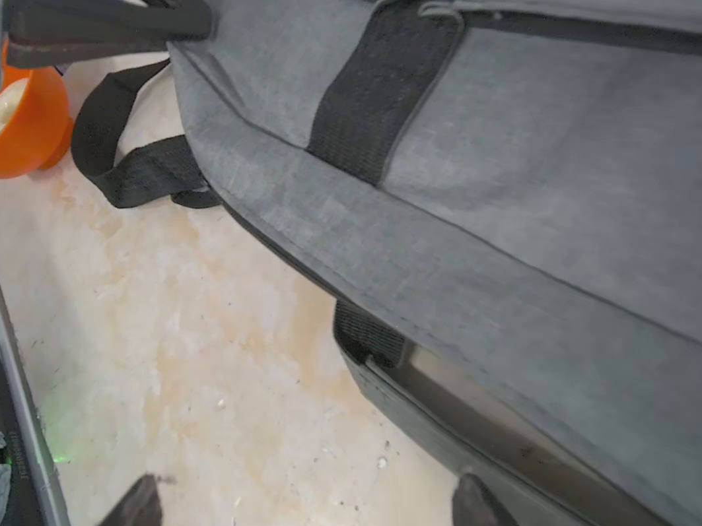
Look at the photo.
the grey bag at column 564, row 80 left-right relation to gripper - Right
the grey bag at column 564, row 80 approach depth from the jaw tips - 6.2 centimeters
